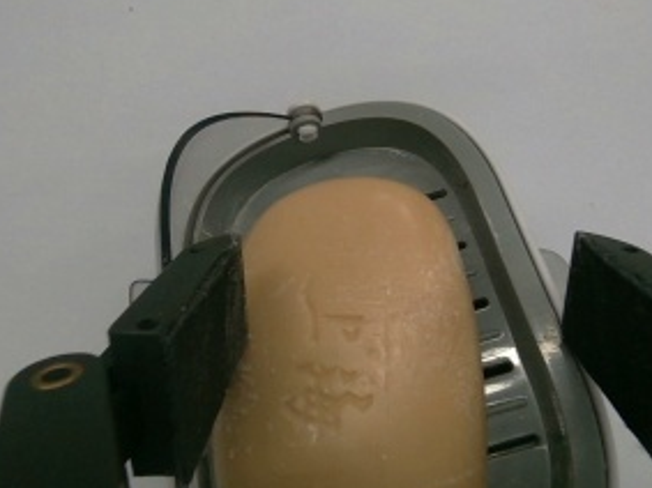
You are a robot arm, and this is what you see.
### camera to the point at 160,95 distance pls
20.5 cm, roughly.

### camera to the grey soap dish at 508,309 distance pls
11.4 cm, roughly.

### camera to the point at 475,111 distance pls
20.0 cm, roughly.

